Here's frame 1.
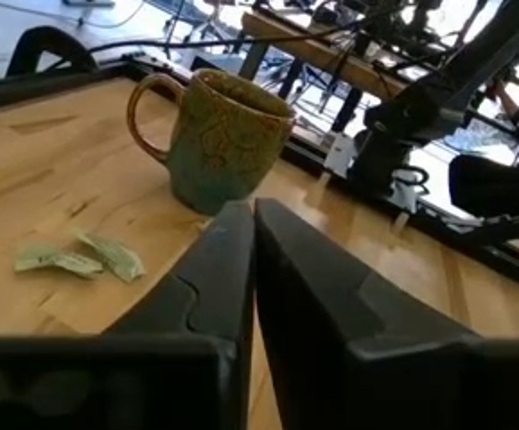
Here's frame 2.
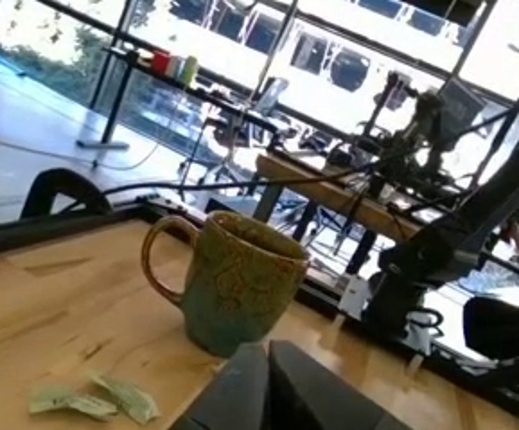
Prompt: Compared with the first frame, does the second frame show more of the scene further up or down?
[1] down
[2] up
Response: 2

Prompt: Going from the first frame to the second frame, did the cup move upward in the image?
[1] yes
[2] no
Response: 2

